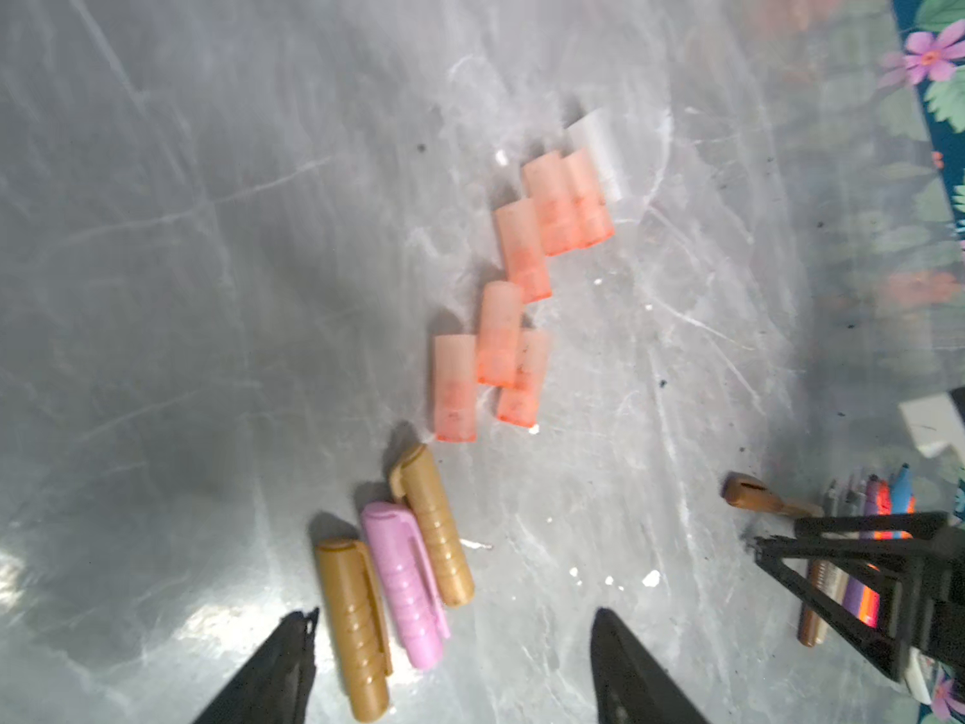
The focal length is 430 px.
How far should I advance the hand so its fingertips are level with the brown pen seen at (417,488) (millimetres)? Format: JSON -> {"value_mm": 56}
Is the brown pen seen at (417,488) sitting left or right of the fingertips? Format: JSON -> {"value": "left"}
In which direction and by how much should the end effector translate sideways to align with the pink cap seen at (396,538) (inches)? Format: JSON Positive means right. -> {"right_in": -0.7}
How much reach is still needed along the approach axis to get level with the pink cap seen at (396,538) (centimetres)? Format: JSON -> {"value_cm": 4.6}
